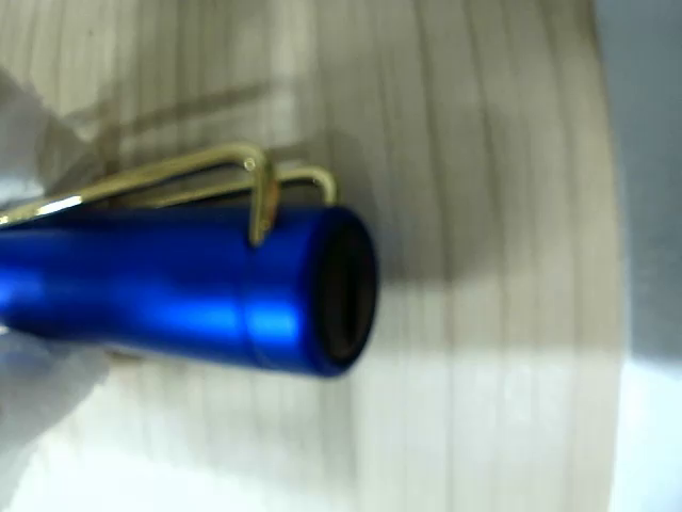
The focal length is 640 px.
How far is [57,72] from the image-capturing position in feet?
0.230

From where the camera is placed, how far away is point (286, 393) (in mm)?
61

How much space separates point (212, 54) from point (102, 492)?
55 mm

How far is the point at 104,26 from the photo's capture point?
6.7 cm

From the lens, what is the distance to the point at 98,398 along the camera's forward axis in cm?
6.9

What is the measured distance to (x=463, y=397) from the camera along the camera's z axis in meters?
0.057

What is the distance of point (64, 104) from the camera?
0.070 metres

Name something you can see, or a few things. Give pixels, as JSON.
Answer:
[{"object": "metal wire clip", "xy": [213, 176]}, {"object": "blue pen", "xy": [203, 283]}]

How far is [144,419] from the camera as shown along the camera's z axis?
67mm

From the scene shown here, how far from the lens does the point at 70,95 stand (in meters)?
0.069

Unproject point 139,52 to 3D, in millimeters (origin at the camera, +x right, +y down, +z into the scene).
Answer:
(-26, -25, 64)

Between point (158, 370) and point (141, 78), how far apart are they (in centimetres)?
3.3

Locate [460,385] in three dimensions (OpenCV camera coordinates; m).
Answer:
(0.008, 0.011, 0.057)

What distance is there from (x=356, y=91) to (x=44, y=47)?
0.049 m

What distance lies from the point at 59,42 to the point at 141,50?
0.018 meters
